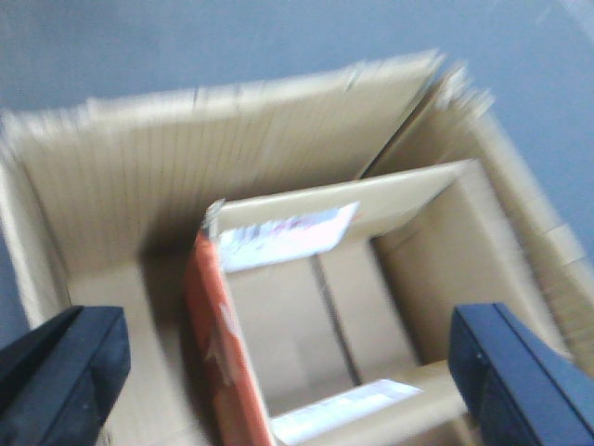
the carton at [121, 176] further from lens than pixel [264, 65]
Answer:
no
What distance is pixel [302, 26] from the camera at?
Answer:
The camera is 58.3 centimetres from pixel [302, 26].
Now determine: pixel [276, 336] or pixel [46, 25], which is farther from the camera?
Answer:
Pixel [46, 25].
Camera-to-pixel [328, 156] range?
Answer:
38.0 centimetres or so.
